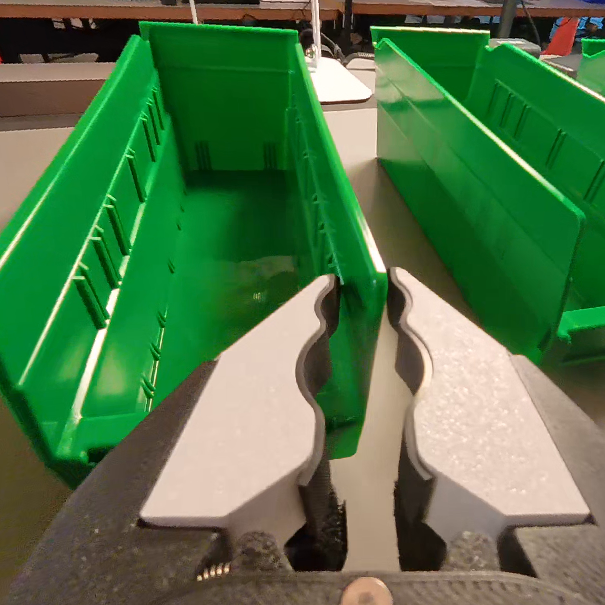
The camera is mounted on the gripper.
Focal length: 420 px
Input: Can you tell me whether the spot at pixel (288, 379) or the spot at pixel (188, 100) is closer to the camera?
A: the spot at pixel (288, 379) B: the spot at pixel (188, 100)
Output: A
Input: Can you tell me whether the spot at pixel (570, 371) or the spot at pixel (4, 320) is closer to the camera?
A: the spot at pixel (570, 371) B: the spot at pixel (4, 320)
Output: B
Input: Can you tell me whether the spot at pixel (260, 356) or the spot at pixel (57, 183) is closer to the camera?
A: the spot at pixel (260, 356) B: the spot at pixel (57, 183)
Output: A
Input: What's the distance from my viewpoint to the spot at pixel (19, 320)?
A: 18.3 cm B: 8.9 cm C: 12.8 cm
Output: C
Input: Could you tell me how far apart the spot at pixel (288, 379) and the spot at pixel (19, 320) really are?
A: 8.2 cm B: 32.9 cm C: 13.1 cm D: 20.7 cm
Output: A
